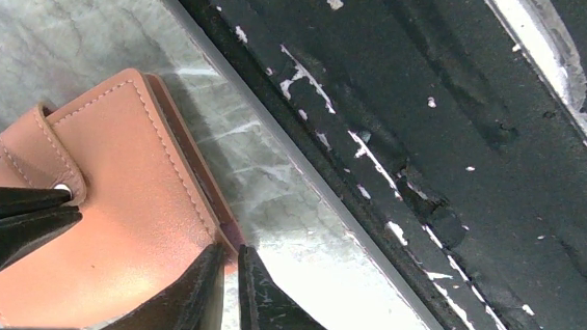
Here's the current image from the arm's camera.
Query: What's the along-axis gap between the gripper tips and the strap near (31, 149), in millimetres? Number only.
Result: 29
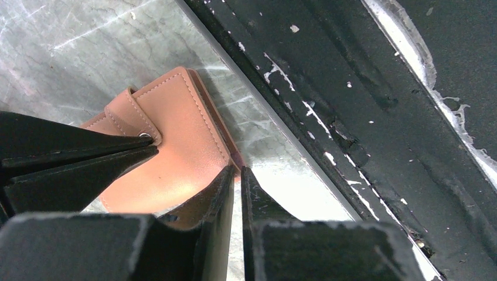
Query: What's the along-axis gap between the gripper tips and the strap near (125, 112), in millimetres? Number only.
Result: 28
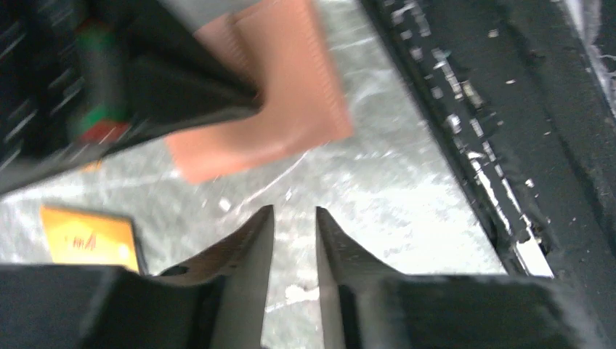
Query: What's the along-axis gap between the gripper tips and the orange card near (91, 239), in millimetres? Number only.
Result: 34
